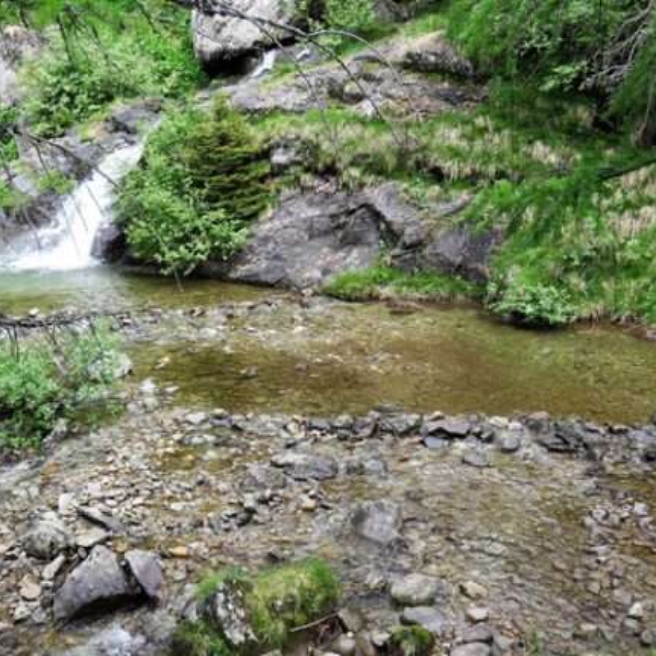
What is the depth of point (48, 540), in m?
4.82
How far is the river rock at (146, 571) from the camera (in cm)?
439.8
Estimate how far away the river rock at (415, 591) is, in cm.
420.7
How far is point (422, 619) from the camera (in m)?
3.99
